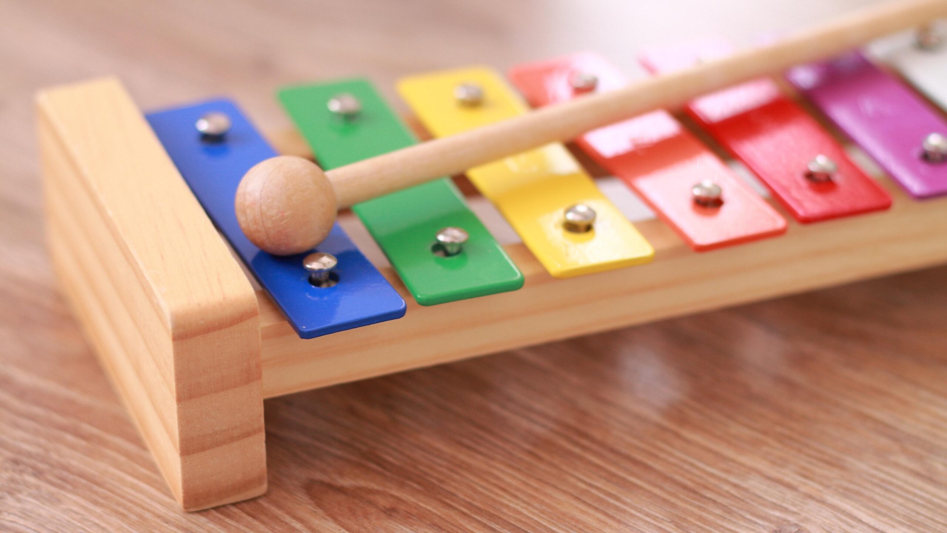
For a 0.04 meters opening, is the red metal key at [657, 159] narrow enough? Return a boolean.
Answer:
True
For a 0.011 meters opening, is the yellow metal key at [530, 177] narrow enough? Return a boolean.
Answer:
False
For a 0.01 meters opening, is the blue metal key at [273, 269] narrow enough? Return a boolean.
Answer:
False
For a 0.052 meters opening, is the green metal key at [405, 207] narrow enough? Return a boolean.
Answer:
True
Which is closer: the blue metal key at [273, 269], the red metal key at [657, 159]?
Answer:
The blue metal key.
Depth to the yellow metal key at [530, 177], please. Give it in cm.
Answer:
42.3 centimeters.
